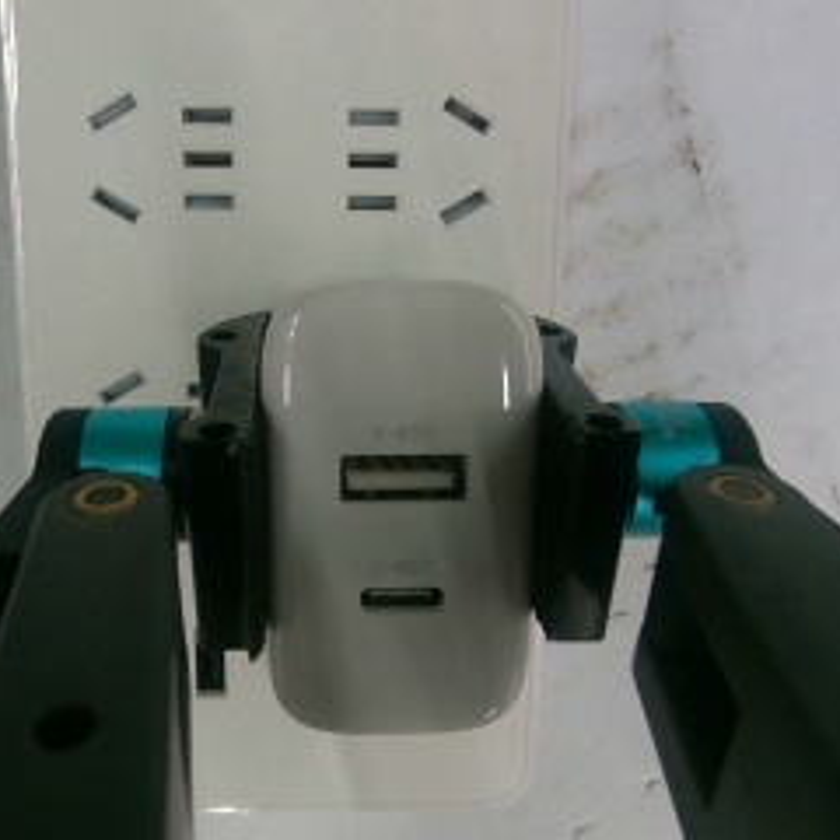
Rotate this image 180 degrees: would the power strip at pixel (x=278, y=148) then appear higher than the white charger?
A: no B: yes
A
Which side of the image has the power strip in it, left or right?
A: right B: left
B
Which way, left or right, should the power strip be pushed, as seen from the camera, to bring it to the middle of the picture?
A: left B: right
B
